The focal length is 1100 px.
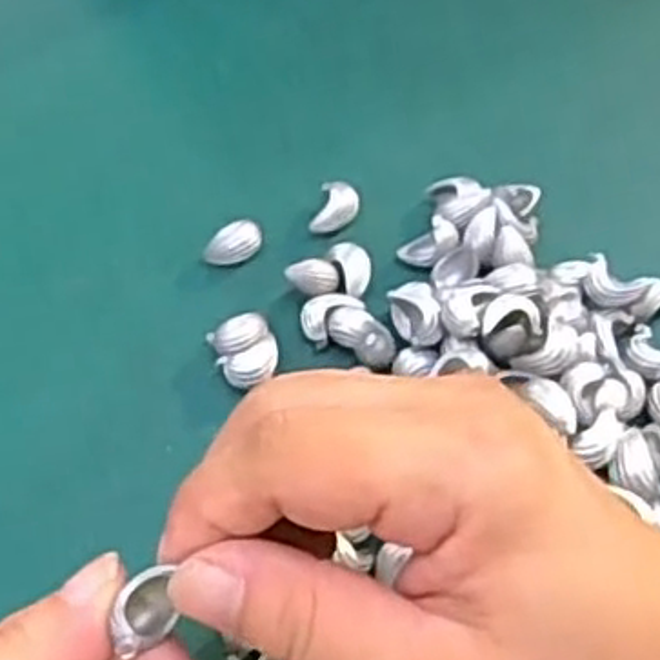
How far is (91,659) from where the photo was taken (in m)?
0.220

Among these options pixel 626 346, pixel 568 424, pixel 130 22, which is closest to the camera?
pixel 568 424

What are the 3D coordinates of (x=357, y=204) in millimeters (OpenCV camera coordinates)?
(9, -42, 367)

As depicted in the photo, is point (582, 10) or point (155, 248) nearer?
point (155, 248)

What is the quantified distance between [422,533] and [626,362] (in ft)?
0.489

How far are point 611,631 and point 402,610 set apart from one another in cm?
3.8

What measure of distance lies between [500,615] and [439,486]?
0.084 feet

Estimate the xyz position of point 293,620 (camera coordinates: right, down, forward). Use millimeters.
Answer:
(-7, 54, 212)

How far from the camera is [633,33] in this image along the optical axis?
412mm

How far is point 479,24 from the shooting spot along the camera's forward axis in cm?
41.4

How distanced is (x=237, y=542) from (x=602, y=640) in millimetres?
69

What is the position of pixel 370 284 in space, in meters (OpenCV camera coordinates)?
(0.013, -0.015, 0.355)

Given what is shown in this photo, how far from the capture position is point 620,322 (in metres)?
0.343

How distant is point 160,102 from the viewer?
0.402 m

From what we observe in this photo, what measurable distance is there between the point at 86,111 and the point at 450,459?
0.814 ft

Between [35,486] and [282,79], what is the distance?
0.175 metres

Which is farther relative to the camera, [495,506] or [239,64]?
[239,64]

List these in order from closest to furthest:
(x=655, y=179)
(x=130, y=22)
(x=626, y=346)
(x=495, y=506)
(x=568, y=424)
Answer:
1. (x=495, y=506)
2. (x=568, y=424)
3. (x=626, y=346)
4. (x=655, y=179)
5. (x=130, y=22)

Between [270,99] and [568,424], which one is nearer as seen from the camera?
[568,424]

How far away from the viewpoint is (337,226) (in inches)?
14.45

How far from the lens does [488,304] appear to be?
0.324 m

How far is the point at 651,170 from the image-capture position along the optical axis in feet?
1.262

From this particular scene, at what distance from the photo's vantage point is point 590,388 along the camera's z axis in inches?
12.49
